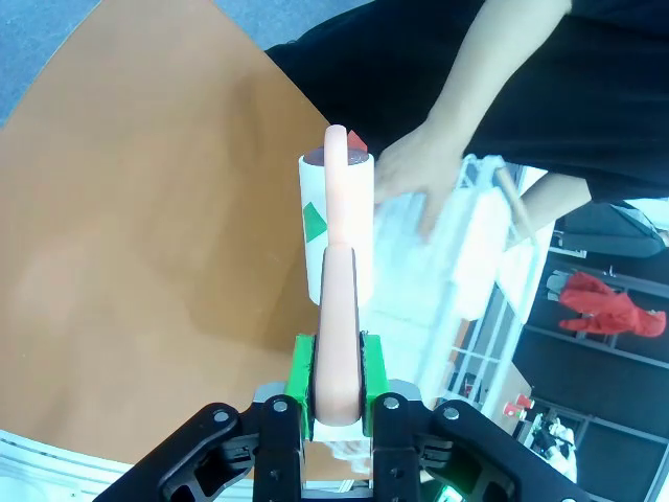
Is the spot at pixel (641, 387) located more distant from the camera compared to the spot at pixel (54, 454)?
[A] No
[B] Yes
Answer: B
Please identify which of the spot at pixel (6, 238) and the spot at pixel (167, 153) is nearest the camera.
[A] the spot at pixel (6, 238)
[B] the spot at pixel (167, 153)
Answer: A
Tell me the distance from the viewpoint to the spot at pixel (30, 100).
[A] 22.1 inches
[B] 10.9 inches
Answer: B
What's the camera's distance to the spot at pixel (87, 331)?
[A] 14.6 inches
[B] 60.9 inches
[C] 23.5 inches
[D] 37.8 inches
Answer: A
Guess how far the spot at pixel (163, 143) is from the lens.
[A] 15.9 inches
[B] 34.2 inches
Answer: A
